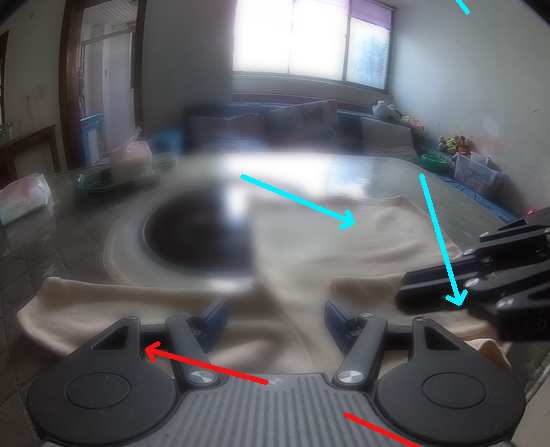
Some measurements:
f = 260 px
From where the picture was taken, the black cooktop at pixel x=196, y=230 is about 12.1 inches away.
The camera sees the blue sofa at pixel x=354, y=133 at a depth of 83.0 inches.
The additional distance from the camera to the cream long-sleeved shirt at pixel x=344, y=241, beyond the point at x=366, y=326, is 7.8 inches.
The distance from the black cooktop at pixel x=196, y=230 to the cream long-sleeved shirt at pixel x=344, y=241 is 7.1 inches.
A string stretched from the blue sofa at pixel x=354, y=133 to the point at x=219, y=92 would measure 49.1 inches.
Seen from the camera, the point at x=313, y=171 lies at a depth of 20.6 inches.
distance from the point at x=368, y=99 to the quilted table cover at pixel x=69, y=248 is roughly 130.8 inches
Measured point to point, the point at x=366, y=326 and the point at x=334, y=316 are 1.0 inches apart.
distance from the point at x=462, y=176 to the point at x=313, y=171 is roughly 75.8 inches
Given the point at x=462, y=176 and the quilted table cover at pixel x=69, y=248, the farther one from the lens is the point at x=462, y=176.
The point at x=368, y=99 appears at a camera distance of 105.1 inches.
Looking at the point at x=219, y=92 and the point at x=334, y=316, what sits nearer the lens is the point at x=334, y=316.
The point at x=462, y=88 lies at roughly 63.7 inches from the camera.
